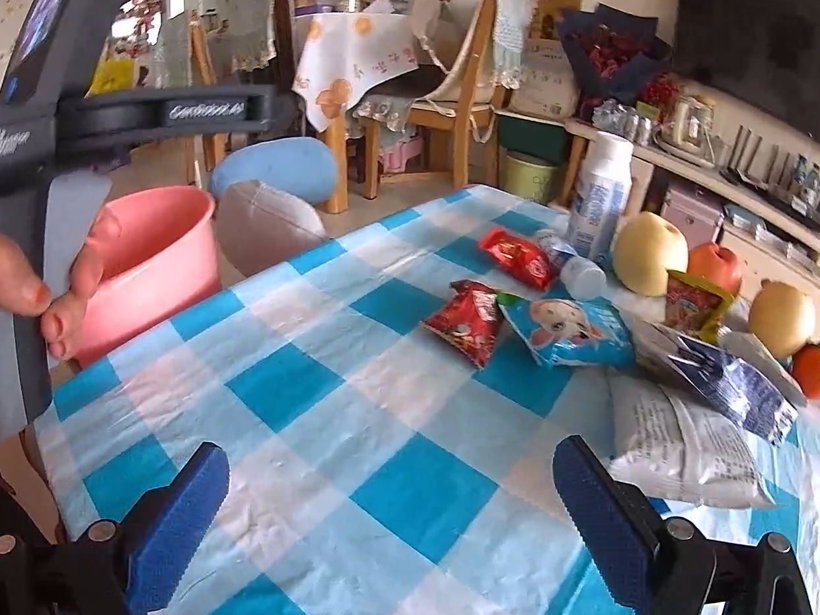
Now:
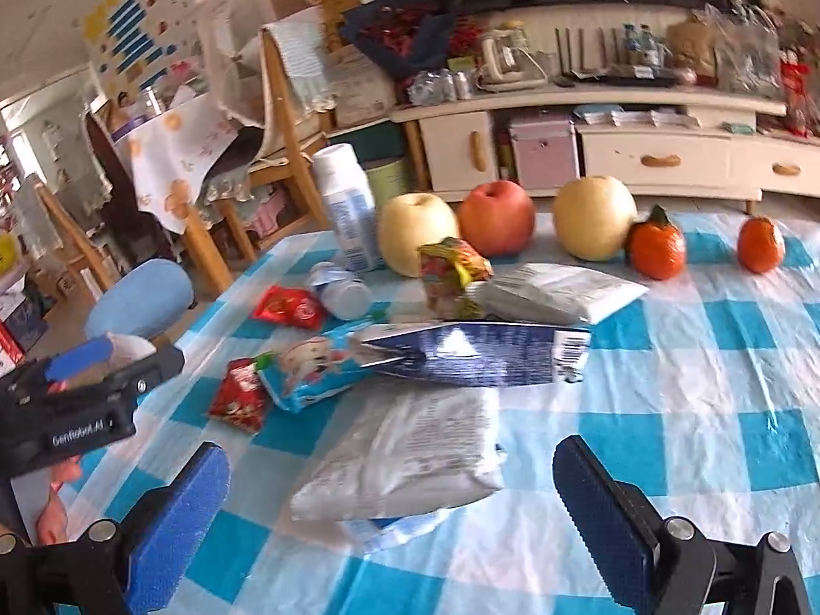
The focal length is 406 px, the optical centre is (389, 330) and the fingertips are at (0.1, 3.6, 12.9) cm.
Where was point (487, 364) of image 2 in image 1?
[741, 402]
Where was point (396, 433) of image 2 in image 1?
[695, 431]
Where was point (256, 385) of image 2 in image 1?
[493, 318]
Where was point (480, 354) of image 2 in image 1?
[741, 391]
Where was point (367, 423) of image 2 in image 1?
[657, 410]
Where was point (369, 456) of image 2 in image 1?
[685, 444]
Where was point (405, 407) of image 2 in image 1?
[684, 410]
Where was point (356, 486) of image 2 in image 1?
[678, 469]
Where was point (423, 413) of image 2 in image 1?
[704, 422]
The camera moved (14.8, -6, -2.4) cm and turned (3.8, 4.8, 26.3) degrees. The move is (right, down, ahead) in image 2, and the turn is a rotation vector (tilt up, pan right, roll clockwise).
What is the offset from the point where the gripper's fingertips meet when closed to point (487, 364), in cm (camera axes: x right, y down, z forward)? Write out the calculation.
Match in image 1: (741, 402)
Lens distortion: too large to triangulate
Depth by eye ≈ 21.9 cm
Right of the camera = (x - centre x) · depth / focal length = (487 - 389) · 21.9 / 406 = 5.3 cm
Down from the camera = (y - centre y) · depth / focal length = (364 - 330) · 21.9 / 406 = 1.8 cm
Offset = (right, down, depth) - fingertips = (5.3, 1.8, 21.9) - (0.1, 3.6, 12.9) = (5.2, -1.8, 9.0) cm
Between the fingers? no
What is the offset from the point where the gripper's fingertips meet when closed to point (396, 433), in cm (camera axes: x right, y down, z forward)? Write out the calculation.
Match in image 1: (695, 431)
Lens distortion: too large to triangulate
Depth by eye ≈ 19.4 cm
Right of the camera ≈ 0.4 cm
Down from the camera ≈ 5.1 cm
Offset = (right, down, depth) - fingertips = (0.4, 5.1, 19.4) - (0.1, 3.6, 12.9) = (0.3, 1.5, 6.5) cm
Between the fingers? no
